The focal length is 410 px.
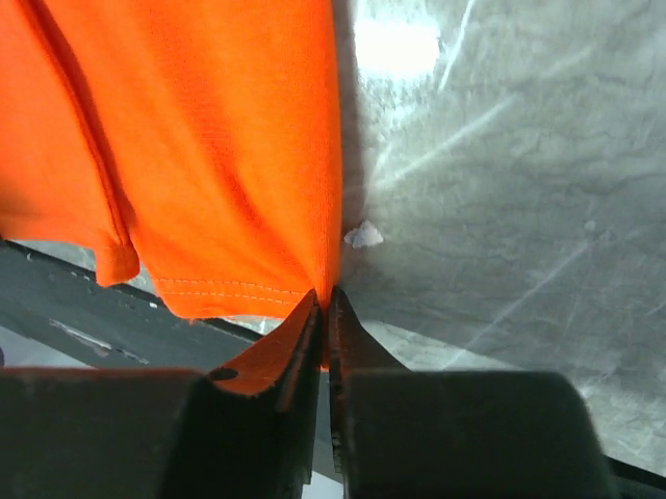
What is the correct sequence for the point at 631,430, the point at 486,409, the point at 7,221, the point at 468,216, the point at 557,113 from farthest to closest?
the point at 7,221 → the point at 631,430 → the point at 468,216 → the point at 557,113 → the point at 486,409

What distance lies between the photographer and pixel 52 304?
0.923 ft

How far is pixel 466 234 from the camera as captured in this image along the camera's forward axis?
111 millimetres

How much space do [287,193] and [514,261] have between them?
0.067 m

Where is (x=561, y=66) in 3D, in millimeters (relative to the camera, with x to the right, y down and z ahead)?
(43, -35, 78)

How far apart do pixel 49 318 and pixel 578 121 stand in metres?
0.350

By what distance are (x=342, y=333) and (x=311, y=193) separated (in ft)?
0.138

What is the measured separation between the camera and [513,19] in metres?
0.077

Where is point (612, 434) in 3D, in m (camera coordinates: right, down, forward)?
(0.089, 0.061, 0.133)

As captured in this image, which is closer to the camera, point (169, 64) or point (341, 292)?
point (169, 64)

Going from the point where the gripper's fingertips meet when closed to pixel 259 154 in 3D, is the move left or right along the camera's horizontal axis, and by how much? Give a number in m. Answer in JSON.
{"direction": "left", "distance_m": 0.018}

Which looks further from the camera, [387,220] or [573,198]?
[387,220]

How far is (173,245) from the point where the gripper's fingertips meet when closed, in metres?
0.066

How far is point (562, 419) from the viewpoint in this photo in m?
0.031

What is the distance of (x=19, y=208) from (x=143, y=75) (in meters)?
0.126

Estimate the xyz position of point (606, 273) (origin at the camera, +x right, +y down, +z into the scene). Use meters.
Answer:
(0.065, 0.007, 0.100)

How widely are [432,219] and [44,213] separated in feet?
0.592

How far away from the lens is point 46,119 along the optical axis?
0.144 metres

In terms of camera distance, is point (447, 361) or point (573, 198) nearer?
point (573, 198)

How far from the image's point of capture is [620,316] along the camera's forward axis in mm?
105

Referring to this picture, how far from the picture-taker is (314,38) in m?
0.093

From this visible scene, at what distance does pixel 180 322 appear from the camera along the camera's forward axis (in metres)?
0.218

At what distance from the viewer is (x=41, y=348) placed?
1.183 feet

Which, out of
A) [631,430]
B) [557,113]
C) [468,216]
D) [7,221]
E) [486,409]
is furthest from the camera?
[7,221]

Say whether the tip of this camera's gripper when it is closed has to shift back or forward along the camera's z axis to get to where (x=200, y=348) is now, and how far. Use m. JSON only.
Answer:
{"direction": "forward", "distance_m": 0.076}

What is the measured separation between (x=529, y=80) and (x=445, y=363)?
0.326 feet

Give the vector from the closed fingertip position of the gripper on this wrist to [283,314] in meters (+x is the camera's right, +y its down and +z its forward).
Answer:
(-0.018, 0.008, 0.014)
